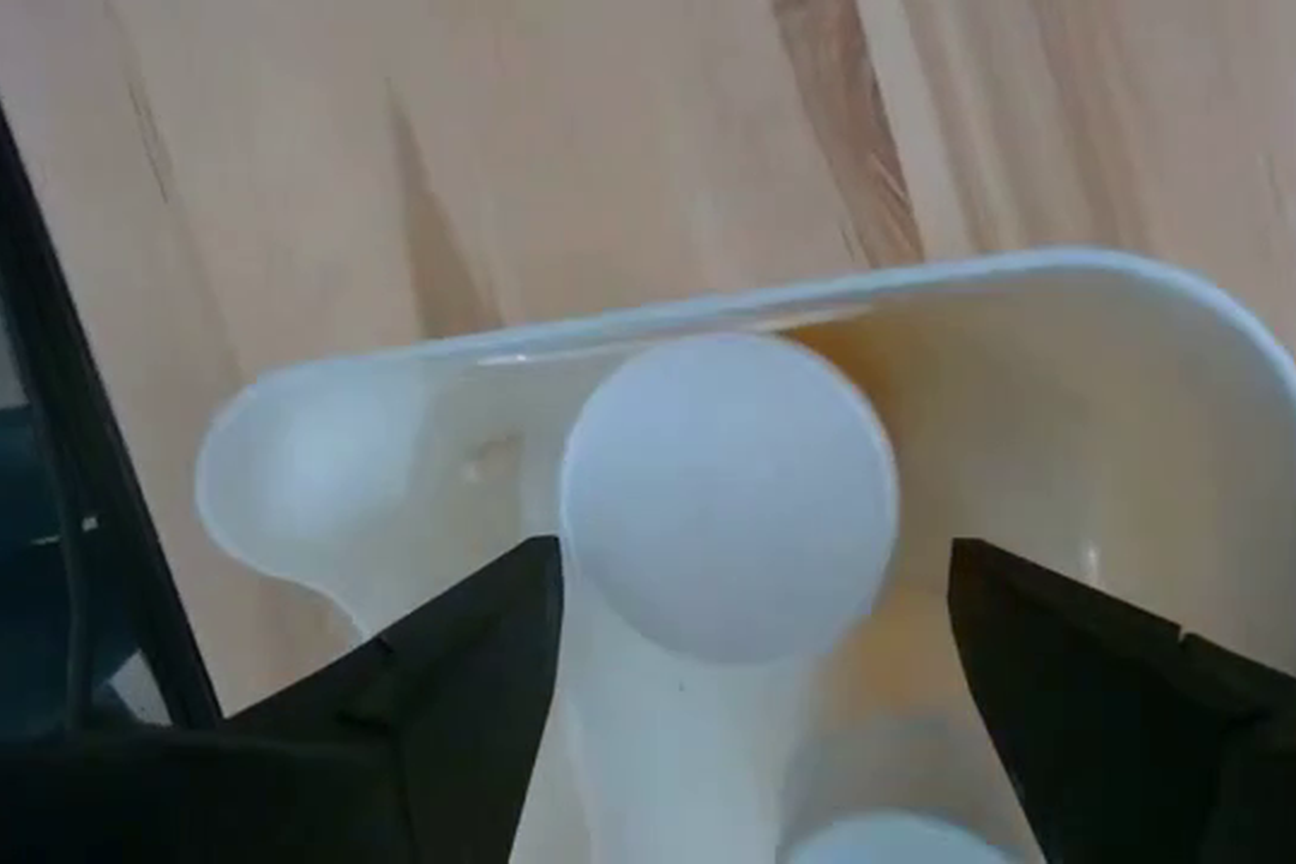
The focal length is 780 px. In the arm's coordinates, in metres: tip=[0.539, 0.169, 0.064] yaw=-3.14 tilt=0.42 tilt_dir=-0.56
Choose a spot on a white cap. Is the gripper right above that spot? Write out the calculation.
White cap: at (730, 471)
Going straight down, the gripper lands at: (765, 568)
Gap right in the picture: about -0.002 m
Gap up in the picture: about 0.015 m
Picture right, in the arm's axes = (cos(yaw), sin(yaw)) = (cos(-3.14), sin(-3.14)) = (-1.000, -0.002)
Picture up, in the arm's axes = (-sin(yaw), cos(yaw)) = (0.002, -1.000)
Move = gap right * picture right + gap up * picture up = -0.002 * (-1.000, -0.002) + 0.015 * (0.002, -1.000) = (0.002, -0.015) m
Goal = tip + move = (0.539, 0.169) + (0.002, -0.015) = (0.541, 0.154) m
Distance to move = sqrt(0.002^2 + (-0.015)^2) = 0.015 m
Lined up (within 0.02 m)? 0.015 < 0.02, so yes
